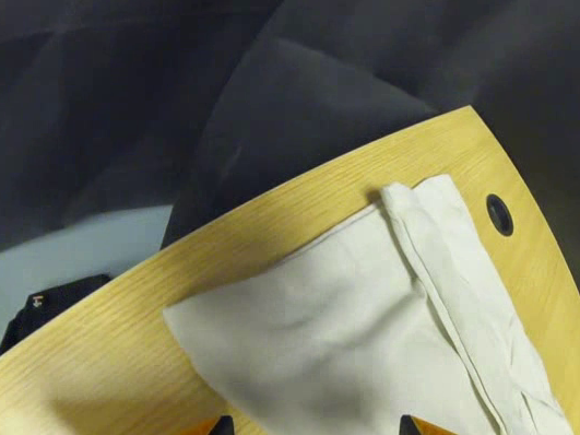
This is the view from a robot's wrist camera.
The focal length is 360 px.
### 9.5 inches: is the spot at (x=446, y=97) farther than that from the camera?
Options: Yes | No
Yes

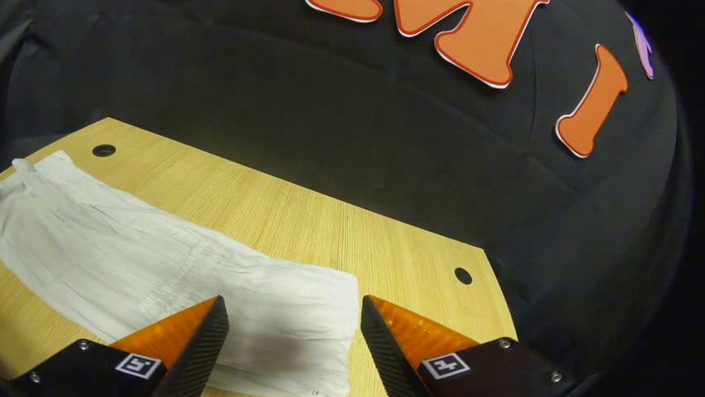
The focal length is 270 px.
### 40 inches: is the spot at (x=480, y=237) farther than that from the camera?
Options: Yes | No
No

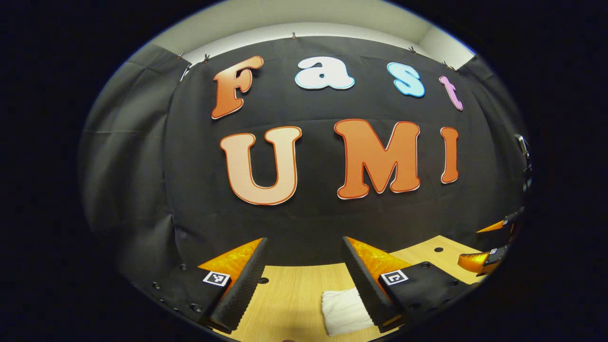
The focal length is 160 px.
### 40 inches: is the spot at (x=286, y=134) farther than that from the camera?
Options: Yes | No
No

